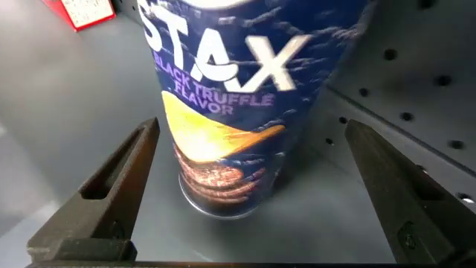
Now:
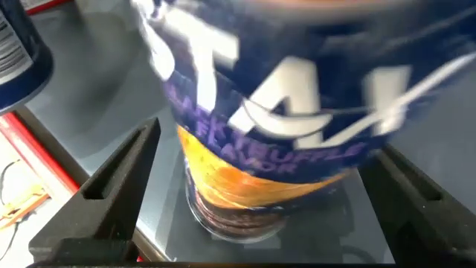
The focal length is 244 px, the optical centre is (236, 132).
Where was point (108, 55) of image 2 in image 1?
out of view
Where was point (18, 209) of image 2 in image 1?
out of view
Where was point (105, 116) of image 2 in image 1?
out of view
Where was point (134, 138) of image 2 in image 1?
on the gripper
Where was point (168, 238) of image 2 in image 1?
out of view
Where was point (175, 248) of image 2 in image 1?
out of view
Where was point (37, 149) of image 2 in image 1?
out of view
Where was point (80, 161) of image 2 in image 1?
out of view
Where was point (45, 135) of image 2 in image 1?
out of view
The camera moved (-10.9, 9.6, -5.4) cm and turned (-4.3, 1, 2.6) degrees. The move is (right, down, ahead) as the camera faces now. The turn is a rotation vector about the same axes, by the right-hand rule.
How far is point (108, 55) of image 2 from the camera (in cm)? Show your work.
In image 1: out of view, so can't triangulate
Depth ≈ 22.4 cm
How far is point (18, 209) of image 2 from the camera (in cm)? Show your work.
In image 1: out of view, so can't triangulate
Depth ≈ 88.5 cm
